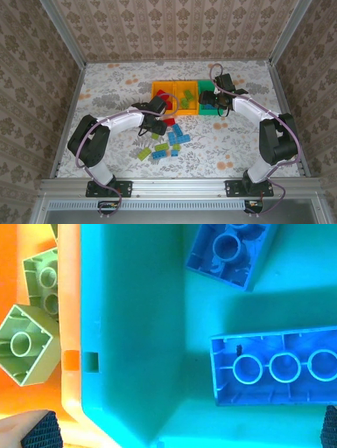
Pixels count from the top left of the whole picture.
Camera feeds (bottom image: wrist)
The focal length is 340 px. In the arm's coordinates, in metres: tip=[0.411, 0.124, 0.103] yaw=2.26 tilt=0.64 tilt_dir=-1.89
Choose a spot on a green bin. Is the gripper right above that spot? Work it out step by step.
Green bin: pixel (132, 259)
Where the gripper would land: (241, 385)
Offset right in the image ≈ -0.033 m
Offset up in the image ≈ 0.053 m
Image right, in the arm's axes = (cos(yaw), sin(yaw)) = (cos(2.26), sin(2.26)) = (-0.636, 0.772)
Image up, in the arm's axes = (-sin(yaw), cos(yaw)) = (-0.772, -0.636)
Move = offset right × image right + offset up × image up = -0.033 × (-0.636, 0.772) + 0.053 × (-0.772, -0.636) = (-0.020, -0.059) m
Goal = tip + move = (0.411, 0.124) + (-0.020, -0.059) = (0.391, 0.065) m
Distance to move = √((-0.020)² + (-0.059)²) = 0.062 m
Lined up (within 0.02 m)? 0.062 ≥ 0.02, so no
